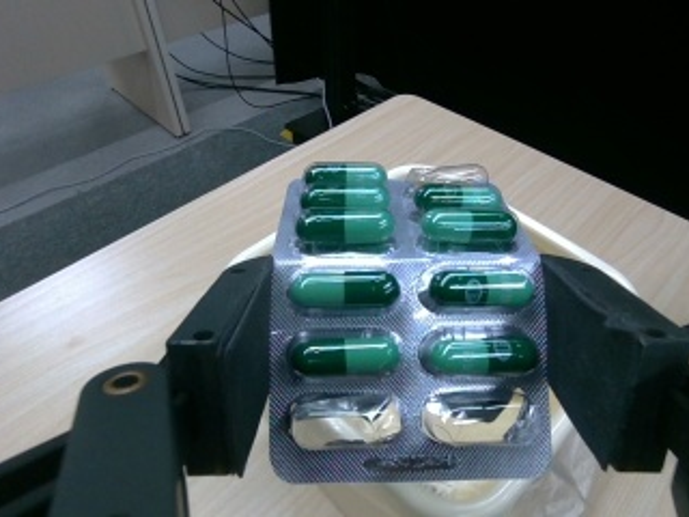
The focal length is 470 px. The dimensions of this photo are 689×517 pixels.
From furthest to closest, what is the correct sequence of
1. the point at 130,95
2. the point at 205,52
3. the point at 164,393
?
the point at 205,52, the point at 130,95, the point at 164,393

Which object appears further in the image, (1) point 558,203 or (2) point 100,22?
(2) point 100,22

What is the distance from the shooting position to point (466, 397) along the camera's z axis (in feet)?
0.29

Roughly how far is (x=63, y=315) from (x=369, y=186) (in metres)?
0.37

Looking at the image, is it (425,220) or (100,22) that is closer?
(425,220)

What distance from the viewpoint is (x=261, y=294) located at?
0.09 meters

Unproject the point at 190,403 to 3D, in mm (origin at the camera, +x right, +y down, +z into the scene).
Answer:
(-22, 21, 69)

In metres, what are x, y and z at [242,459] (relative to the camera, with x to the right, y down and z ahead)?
(-0.016, 0.032, 0.076)

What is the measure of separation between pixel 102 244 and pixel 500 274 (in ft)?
4.81

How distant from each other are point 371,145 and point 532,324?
48.9 cm

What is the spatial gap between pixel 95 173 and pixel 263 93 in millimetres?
725

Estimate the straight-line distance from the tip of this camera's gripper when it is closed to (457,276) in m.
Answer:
0.02

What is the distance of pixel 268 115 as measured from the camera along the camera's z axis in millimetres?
1831

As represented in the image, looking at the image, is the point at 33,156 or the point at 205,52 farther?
the point at 205,52

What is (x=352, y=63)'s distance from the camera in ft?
5.21

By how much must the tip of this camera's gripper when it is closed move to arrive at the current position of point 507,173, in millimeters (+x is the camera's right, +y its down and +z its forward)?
(166, -102, 403)

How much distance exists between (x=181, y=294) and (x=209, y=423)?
1.181ft

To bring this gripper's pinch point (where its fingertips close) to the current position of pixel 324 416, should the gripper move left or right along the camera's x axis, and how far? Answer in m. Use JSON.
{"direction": "left", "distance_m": 0.021}

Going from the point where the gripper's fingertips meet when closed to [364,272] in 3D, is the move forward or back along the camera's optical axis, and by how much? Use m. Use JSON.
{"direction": "back", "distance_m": 0.018}

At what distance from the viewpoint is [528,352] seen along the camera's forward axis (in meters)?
0.09

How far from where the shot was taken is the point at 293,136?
1.69 meters

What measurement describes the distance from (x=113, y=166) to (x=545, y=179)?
151.8 cm

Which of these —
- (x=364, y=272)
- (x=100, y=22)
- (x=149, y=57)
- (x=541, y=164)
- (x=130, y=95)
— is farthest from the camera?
(x=130, y=95)

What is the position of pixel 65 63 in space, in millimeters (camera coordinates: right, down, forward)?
(-809, -568, 1391)

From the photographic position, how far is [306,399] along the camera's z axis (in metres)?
0.09

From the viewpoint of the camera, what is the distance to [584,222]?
458 millimetres

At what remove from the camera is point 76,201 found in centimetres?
149.9
